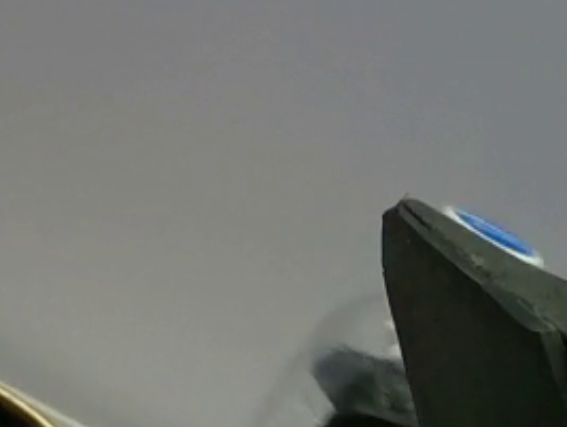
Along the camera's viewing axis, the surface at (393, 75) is 64.6 cm out.
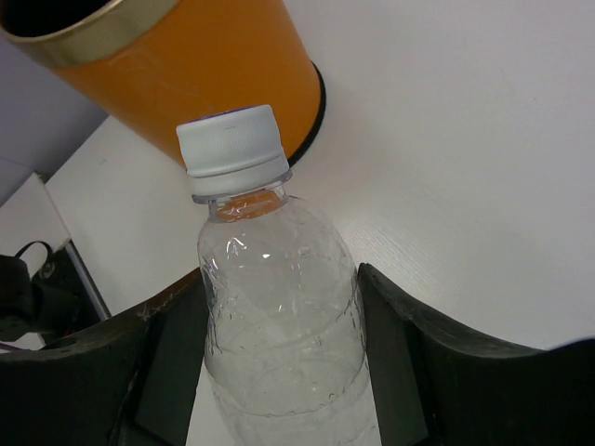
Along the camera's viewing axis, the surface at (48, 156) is 65.0 cm out.
